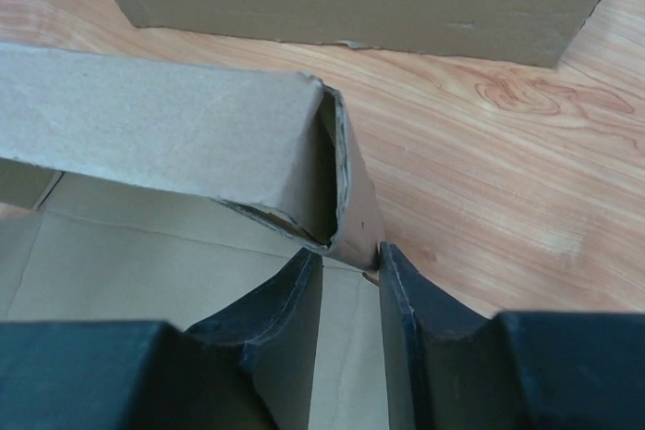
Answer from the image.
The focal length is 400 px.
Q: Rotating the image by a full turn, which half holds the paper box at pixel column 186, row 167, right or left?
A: Left.
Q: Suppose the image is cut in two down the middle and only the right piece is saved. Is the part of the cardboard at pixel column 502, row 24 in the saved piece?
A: Yes.
